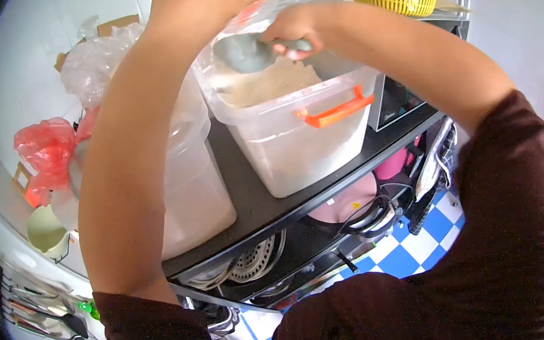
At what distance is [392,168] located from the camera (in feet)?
2.317

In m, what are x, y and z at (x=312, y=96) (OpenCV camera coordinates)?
(0.044, -0.082, 0.229)

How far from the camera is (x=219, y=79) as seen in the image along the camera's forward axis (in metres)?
0.552

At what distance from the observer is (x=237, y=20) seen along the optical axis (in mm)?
363

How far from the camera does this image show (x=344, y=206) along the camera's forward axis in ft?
2.100

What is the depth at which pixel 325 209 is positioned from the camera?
0.646 m

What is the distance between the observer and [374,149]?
1.395 feet

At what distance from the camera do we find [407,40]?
0.146 meters

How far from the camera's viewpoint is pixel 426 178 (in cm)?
69.8

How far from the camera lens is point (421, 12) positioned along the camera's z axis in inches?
9.28
